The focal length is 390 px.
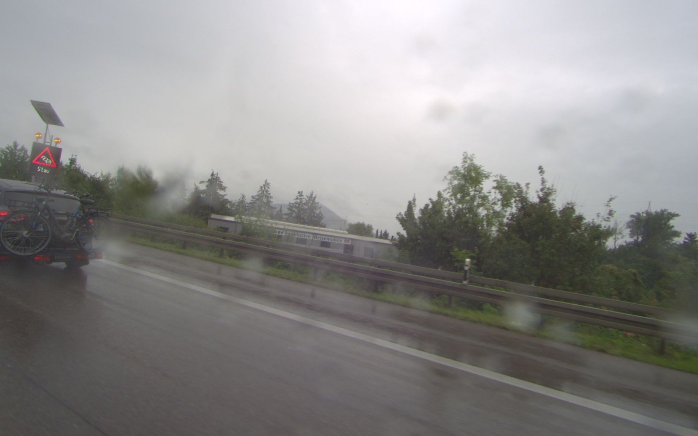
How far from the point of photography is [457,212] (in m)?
17.5

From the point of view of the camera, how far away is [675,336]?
6909 mm

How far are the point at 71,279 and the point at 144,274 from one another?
1209 mm

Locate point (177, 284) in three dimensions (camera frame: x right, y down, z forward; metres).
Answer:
(-3.31, 1.24, 7.51)

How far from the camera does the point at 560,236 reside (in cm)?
1364

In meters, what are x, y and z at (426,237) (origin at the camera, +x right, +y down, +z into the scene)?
(3.77, 0.90, 18.91)

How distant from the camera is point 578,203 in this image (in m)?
15.7

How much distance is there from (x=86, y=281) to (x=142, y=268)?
3.14 feet

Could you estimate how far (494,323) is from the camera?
26.3 ft

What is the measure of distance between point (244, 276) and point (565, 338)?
7.35 meters

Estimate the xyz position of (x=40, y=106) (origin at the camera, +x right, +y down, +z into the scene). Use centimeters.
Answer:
(-1817, -633, 2309)

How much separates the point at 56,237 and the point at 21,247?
46 cm

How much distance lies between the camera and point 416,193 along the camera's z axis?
20.5 m

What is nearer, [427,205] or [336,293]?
[336,293]

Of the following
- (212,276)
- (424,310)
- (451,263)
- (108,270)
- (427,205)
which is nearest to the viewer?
(108,270)

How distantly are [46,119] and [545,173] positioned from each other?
27.8m

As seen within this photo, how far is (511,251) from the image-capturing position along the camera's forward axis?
13999 mm

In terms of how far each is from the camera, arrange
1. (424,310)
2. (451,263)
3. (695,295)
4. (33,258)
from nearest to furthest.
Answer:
(33,258) < (424,310) < (695,295) < (451,263)

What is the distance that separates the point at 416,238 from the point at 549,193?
5928 millimetres

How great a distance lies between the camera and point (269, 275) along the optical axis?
1079 cm

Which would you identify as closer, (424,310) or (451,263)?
(424,310)

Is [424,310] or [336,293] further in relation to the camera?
[336,293]

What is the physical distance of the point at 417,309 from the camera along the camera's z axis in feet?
28.4
